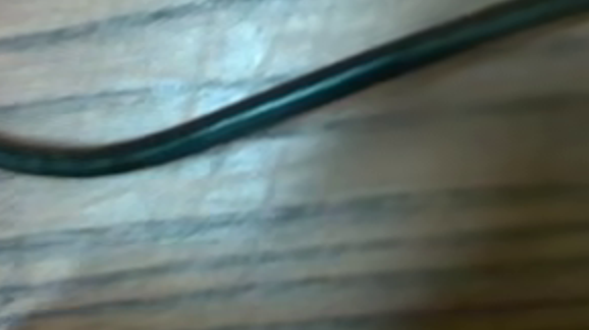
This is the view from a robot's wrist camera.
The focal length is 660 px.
[request] Measure the straight-line distance from point <265, 62> to point <530, 74>. [millimeters] Digits only.
[reply] 38
[request] Please tell me the depth of point <141, 249> as seen from the camera. [millimeters] Digits only.
[reply] 101
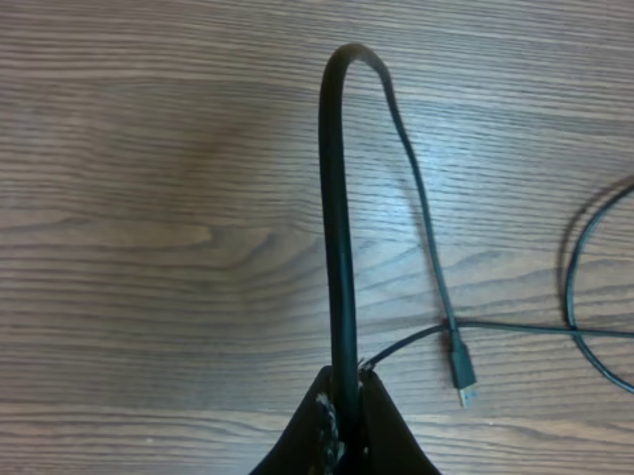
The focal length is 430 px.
[request] Measure the straight-line distance from point <411, 317> to point <370, 93>. [millimeters] Digits only.
[reply] 147
[request] Please tell me the depth of point <375, 119> as seen from the camera. [millimeters] Digits only.
[reply] 265
